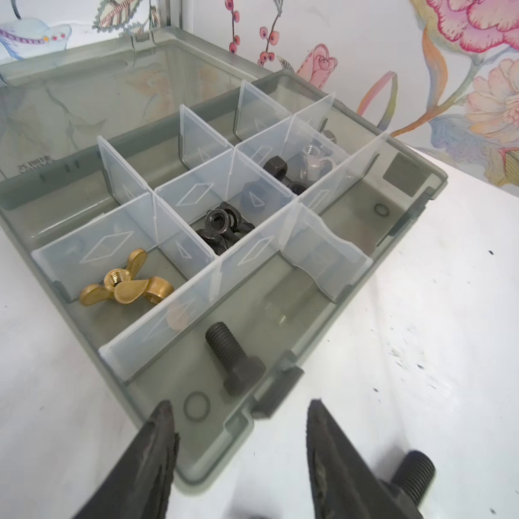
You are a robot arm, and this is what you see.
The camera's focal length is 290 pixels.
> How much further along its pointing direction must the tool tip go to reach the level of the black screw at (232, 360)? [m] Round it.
~0.07 m
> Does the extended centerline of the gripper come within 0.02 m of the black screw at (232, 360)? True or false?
false
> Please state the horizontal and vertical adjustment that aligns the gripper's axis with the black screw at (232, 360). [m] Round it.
left by 0.01 m / down by 0.04 m
